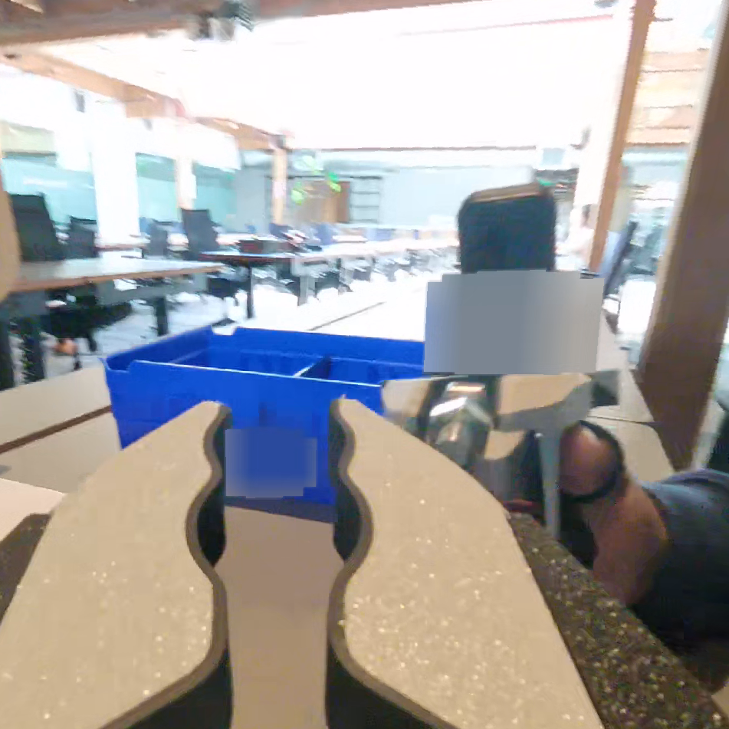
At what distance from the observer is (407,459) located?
10.6cm

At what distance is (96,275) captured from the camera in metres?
2.405

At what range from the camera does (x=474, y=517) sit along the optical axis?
0.305 ft

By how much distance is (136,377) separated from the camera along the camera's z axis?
1.544 ft

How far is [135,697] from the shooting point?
0.059 meters

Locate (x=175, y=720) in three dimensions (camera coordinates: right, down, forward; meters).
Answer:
(-0.021, 0.040, 0.061)

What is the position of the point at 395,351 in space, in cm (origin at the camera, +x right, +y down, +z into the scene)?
(2.6, -0.6, 63.9)

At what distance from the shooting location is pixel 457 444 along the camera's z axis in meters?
0.173

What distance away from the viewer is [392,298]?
6.740ft

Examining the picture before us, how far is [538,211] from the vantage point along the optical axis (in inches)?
12.09

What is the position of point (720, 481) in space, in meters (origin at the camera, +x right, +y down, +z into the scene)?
(0.185, 0.067, 0.351)

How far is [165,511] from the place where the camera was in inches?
3.44
